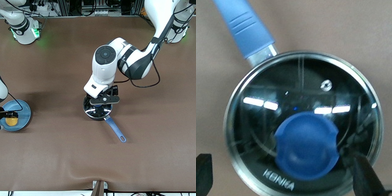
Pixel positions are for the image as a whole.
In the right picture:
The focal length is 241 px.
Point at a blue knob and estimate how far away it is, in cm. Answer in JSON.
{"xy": [305, 144], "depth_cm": 21.4}
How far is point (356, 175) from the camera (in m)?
0.14
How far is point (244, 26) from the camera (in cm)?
24.8
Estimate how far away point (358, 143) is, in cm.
26.5
